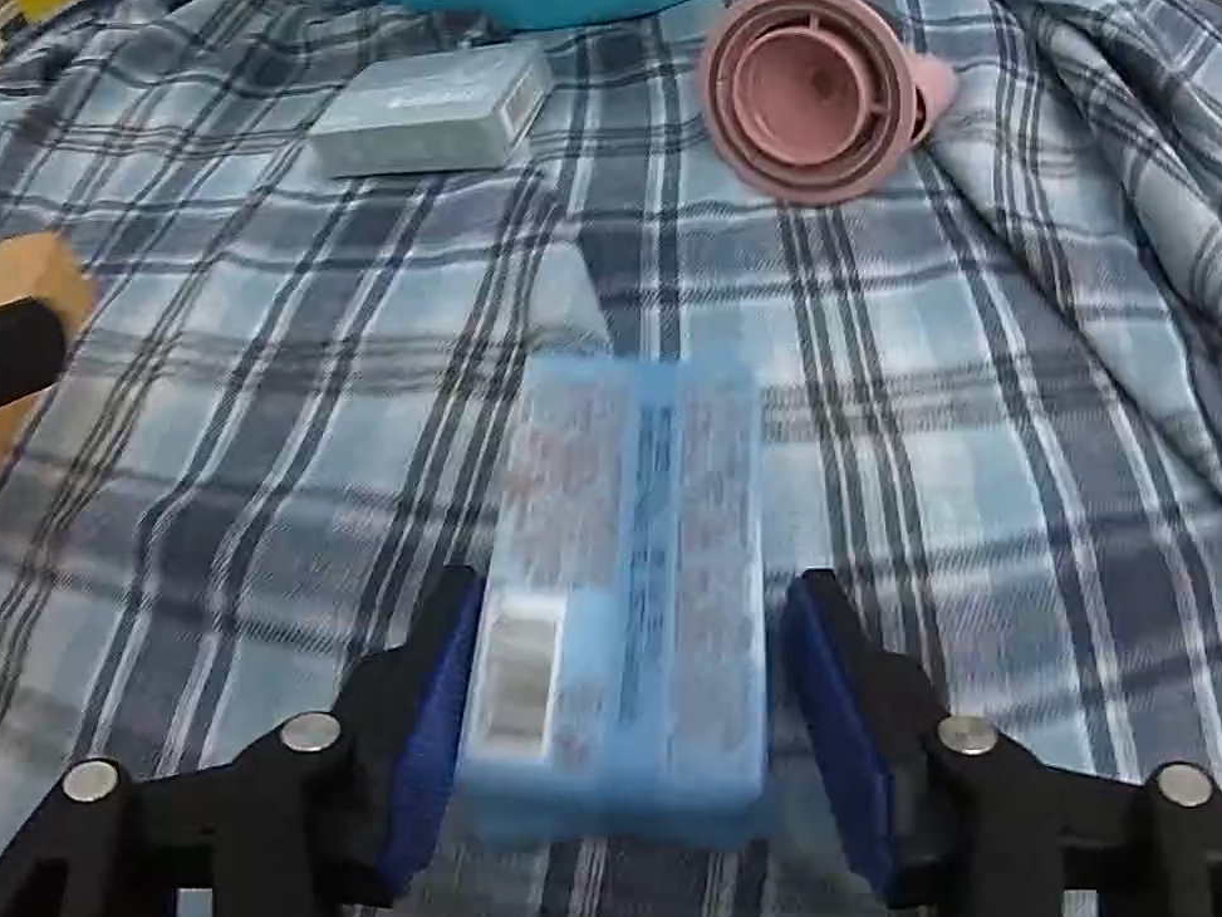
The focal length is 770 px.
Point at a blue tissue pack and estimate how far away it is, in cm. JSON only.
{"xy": [617, 706], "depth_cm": 9.6}
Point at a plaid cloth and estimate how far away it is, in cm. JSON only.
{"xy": [1174, 411], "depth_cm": 13.7}
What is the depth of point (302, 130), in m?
0.25
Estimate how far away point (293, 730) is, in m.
0.07
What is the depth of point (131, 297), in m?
0.20
